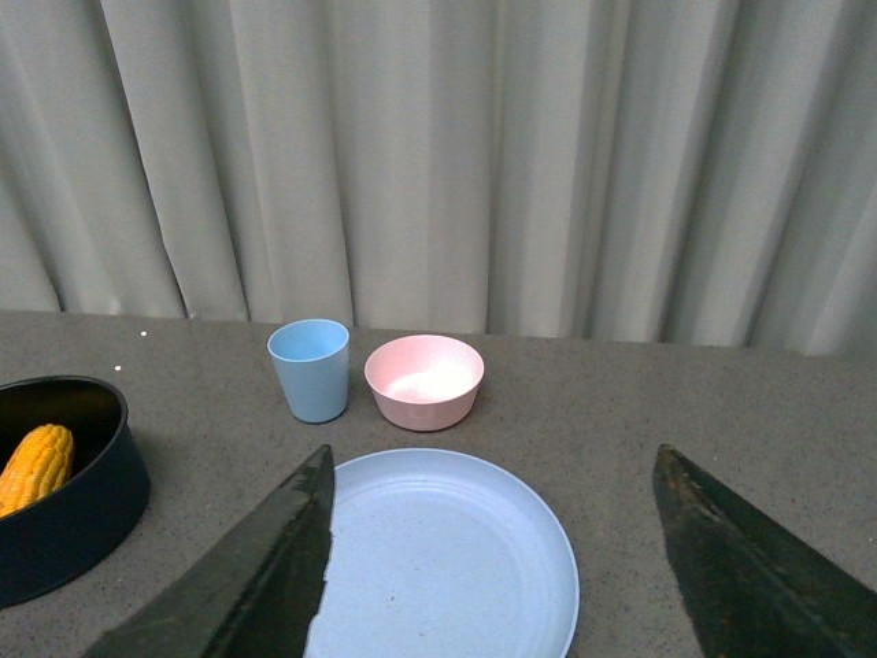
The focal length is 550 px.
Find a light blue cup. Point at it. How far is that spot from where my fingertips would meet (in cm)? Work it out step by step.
Where the fingertips would meet: at (481, 458), depth ≈ 10.0 cm
Light blue cup: at (315, 363), depth ≈ 50.4 cm
Forward = object depth − fingertip depth = 50.4 − 10.0 = 40.4 cm
Right of the fingertips ≈ -12.2 cm
Down from the fingertips ≈ 0.4 cm
Distance = √(forward² + right² + down²) = √(40.4² + (-12.2)² + 0.4²) = 42.2 cm
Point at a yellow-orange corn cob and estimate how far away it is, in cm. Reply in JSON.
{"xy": [37, 469], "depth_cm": 43.8}
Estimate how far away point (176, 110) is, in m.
0.582
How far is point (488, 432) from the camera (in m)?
0.537
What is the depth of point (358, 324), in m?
0.743
